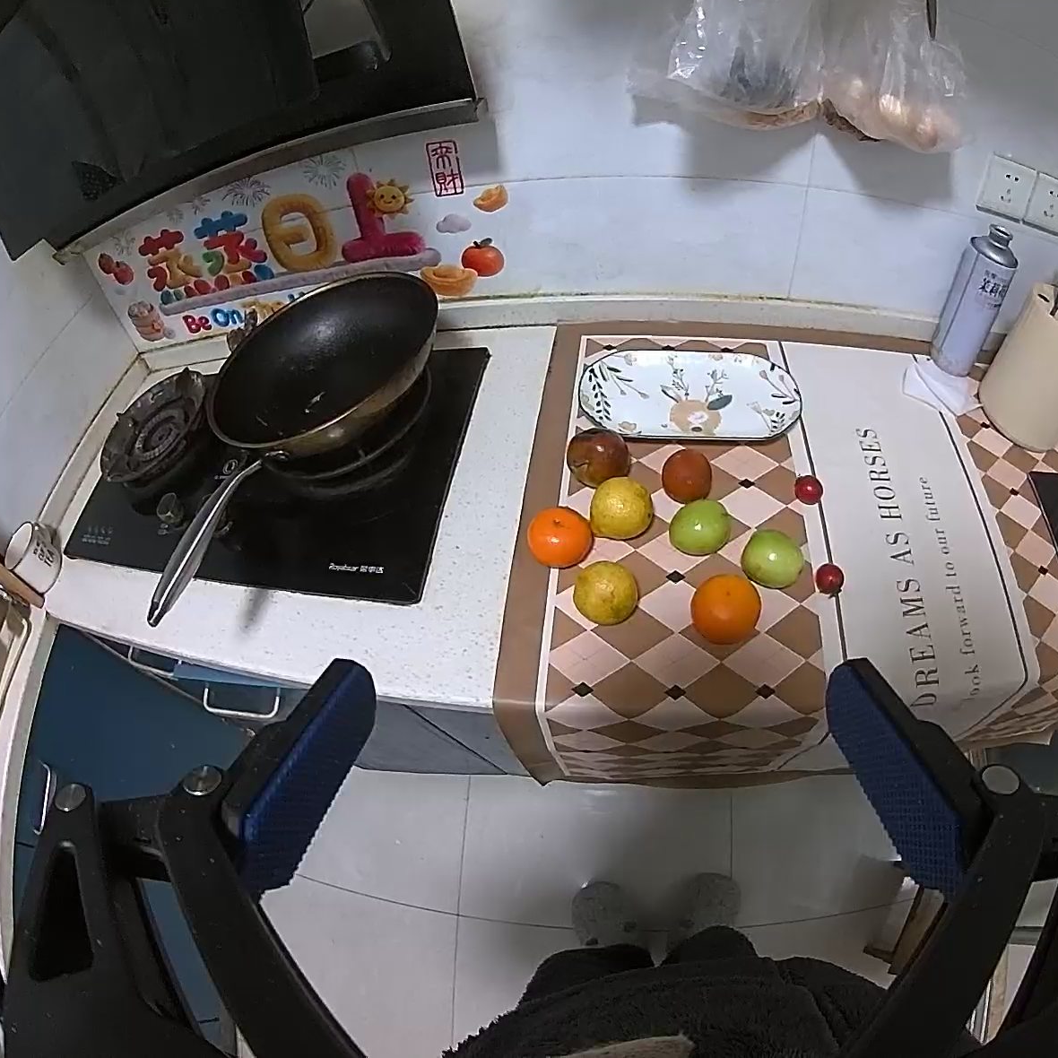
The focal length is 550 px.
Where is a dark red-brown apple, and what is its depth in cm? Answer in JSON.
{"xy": [596, 455], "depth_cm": 57.4}
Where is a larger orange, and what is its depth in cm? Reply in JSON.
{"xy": [724, 608], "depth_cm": 47.4}
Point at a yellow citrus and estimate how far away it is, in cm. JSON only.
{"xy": [620, 508], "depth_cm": 53.6}
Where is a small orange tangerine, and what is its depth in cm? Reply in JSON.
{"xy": [559, 536], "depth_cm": 52.9}
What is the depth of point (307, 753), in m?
0.077
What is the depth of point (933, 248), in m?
0.641
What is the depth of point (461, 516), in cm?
59.9
